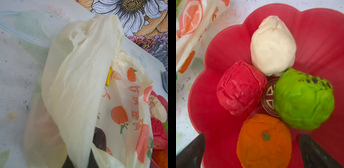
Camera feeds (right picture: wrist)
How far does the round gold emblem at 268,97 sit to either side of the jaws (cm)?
2.9 centimeters right
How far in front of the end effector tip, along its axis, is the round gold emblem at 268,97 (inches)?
3.3 inches
